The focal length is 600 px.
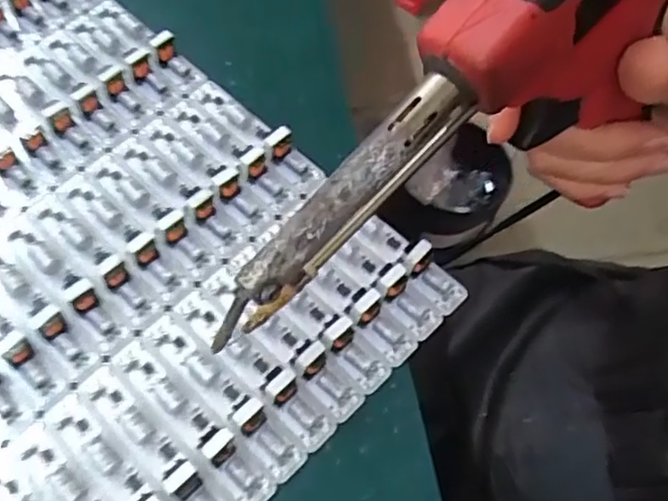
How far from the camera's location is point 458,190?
106.3 centimetres

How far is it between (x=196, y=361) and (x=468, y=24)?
0.14 metres

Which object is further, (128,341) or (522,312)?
(522,312)

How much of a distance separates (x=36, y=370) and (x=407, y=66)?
4.681 ft

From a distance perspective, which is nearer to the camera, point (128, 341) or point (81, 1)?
point (128, 341)

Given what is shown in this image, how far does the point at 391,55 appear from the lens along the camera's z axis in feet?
4.82

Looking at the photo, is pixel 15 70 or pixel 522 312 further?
pixel 522 312

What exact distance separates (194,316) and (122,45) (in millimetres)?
146

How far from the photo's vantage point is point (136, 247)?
8.70 inches

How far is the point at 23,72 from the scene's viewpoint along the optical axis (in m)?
0.27

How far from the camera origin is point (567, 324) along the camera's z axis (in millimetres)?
365

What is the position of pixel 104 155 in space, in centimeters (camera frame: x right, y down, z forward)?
(-10.2, -4.2, 25.3)

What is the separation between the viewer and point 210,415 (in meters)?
0.21

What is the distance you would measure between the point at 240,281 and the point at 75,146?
12.4cm

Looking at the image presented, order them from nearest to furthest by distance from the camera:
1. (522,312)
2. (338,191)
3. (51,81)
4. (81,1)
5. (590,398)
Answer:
(338,191), (51,81), (81,1), (590,398), (522,312)

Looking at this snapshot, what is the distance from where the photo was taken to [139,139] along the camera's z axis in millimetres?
261

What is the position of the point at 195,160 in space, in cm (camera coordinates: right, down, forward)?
(-6.1, -3.9, 25.5)

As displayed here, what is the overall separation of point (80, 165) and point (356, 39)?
4.048ft

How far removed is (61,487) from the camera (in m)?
0.18

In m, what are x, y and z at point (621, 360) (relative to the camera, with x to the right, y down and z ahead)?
(0.143, 0.057, 0.339)

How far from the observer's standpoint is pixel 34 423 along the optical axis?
19.7 cm

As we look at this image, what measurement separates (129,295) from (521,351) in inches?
9.54

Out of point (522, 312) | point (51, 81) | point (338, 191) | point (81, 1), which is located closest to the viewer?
point (338, 191)
